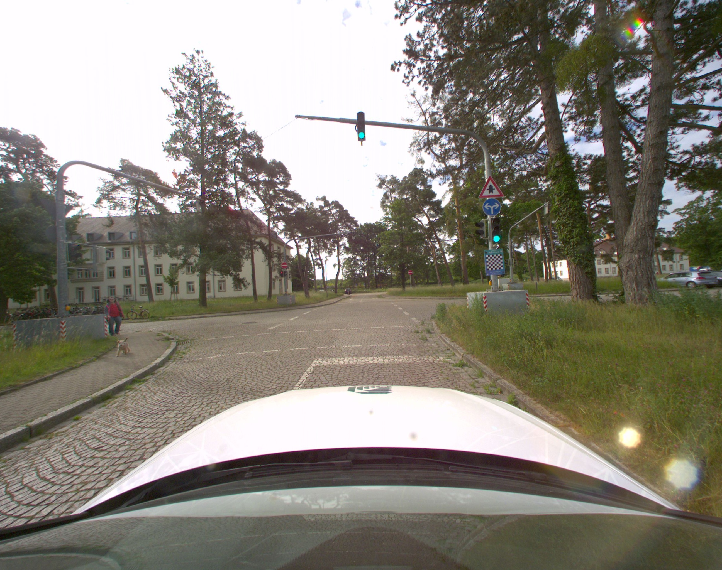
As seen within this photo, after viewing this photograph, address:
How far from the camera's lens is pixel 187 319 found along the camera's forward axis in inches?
751

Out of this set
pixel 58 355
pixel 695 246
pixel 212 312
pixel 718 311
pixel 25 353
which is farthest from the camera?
pixel 695 246

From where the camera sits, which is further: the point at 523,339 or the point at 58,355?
the point at 58,355

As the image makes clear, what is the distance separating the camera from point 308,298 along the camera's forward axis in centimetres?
3177

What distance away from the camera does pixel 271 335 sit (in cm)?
960

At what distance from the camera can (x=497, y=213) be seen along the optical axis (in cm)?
902

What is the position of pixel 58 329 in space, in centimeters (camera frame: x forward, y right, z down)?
(815, -929, 136)

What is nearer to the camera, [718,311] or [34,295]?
[718,311]

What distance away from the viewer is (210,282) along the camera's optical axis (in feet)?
163

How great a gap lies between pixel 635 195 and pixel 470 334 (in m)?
7.27

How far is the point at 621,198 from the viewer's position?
29.2 ft

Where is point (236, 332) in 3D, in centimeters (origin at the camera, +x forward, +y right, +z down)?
(1090, -522, 197)

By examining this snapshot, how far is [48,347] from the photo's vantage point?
22.1 ft

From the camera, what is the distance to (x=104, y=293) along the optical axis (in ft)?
164

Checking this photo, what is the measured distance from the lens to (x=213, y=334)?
1114 centimetres

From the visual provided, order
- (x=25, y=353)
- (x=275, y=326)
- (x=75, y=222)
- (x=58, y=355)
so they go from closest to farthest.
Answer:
(x=25, y=353)
(x=58, y=355)
(x=275, y=326)
(x=75, y=222)

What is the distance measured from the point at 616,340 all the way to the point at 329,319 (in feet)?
34.8

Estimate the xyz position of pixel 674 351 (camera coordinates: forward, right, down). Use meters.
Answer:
(4.10, 4.68, 1.01)

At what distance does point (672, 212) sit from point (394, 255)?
7001 centimetres

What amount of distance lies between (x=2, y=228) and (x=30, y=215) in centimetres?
193

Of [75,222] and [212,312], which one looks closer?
[212,312]

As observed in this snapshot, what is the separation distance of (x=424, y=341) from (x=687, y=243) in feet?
342

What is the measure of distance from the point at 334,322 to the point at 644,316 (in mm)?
9890
